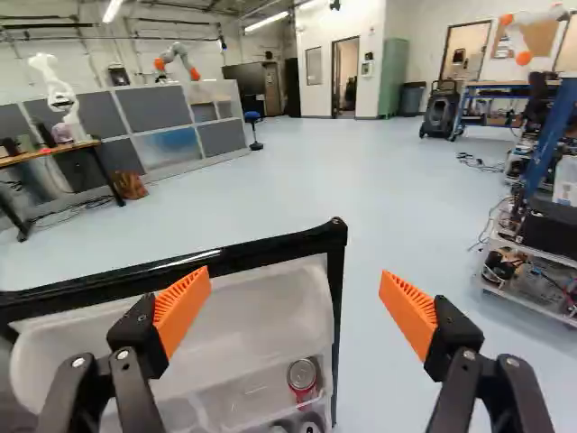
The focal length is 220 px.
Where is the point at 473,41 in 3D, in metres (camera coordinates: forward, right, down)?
(5.194, 4.424, -4.706)

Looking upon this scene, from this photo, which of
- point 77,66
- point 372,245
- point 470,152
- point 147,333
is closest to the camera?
point 147,333

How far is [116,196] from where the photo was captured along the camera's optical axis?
97.31 inches

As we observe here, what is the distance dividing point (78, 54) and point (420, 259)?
28.333 feet

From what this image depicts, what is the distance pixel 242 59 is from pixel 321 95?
3.236 meters

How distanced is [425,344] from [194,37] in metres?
9.567

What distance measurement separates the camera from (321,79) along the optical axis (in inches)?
270.37

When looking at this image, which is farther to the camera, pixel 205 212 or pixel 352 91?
pixel 352 91

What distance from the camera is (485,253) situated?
1.087 m

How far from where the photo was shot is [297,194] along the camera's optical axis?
2388mm

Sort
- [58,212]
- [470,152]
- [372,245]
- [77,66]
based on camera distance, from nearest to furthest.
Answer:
[372,245], [58,212], [470,152], [77,66]

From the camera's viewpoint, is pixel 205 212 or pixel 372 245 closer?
pixel 372 245

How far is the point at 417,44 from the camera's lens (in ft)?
19.200

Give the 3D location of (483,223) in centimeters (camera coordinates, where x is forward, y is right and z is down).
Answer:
(166.5, 145.0, -3.4)

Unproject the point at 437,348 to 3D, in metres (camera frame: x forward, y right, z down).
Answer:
(0.111, 0.072, 0.063)

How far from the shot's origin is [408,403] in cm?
75.6

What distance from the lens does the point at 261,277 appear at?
0.938ft

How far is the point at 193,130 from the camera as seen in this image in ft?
10.792

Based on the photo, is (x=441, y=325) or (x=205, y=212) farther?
(x=205, y=212)

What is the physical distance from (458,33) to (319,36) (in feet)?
12.159

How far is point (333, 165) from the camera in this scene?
3112 millimetres

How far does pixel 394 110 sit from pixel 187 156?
20.246ft

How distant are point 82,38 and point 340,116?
7259mm
